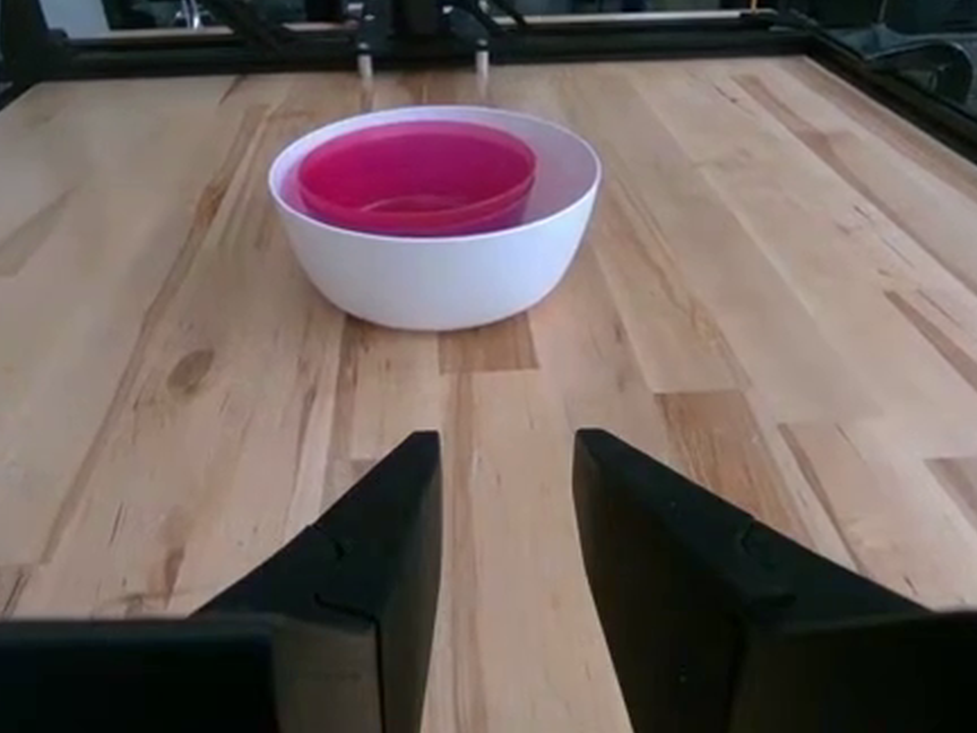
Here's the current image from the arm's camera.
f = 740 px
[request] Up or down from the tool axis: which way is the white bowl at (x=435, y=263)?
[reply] down
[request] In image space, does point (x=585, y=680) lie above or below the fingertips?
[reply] below
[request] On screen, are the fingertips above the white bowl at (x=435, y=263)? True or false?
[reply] false
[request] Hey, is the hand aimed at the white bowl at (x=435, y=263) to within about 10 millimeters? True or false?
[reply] false
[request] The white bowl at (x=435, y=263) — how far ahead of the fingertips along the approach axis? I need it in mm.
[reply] 206
